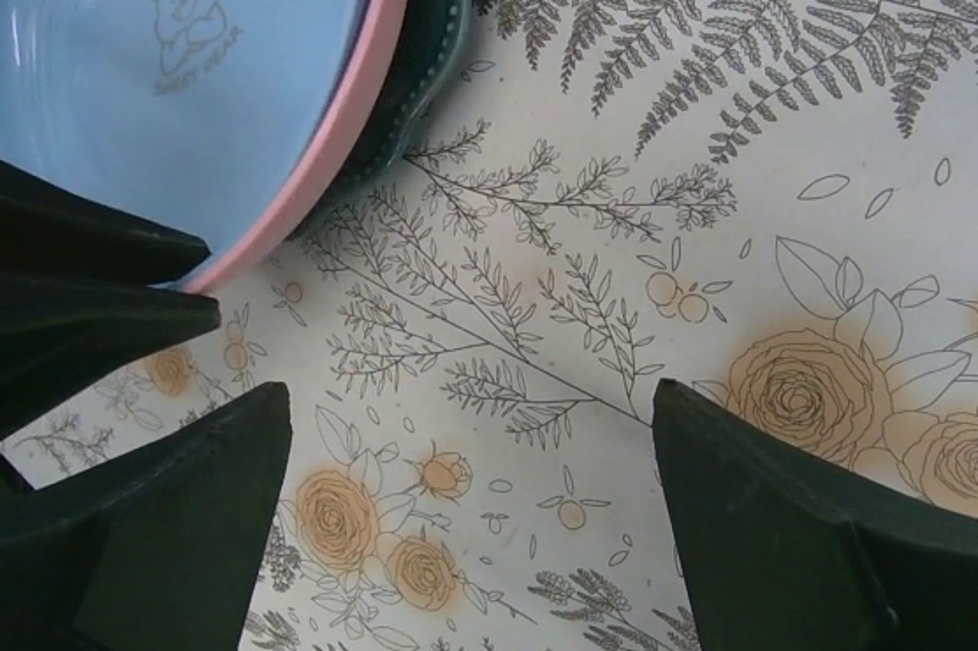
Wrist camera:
how far till the fingertips are even with the pink plate at (354, 99)
I need it in cm. Digits only. Answer: 7.6
How far would the fingers have to move in a straight line to touch the blue plate at (157, 29)? I need it in cm. Digits only. Answer: 18.7
How far apart sideways are the gripper tips and the pink plate at (354, 99), and in what direction? I need it in cm. Digits only. Use signs: + is right. Answer: -3.1
